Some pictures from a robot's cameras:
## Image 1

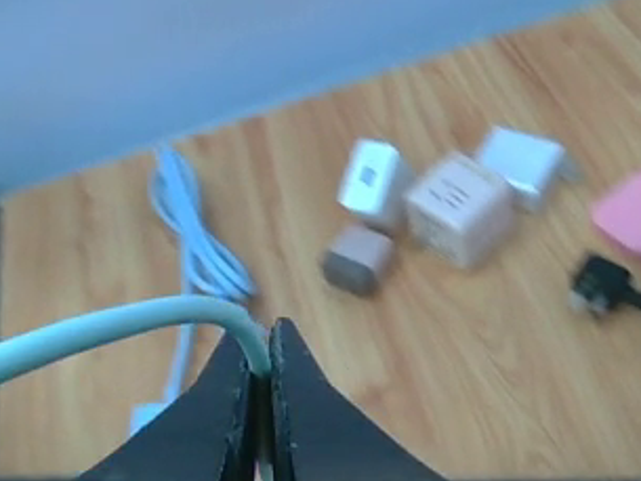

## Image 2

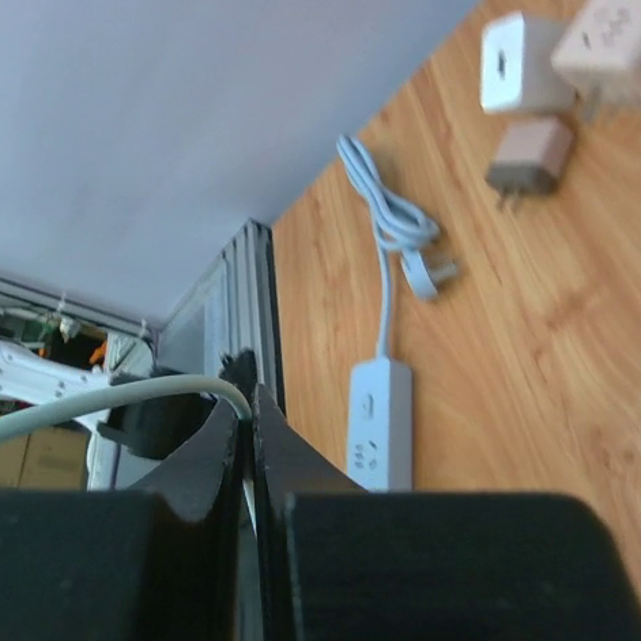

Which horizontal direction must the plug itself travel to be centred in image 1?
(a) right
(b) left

b

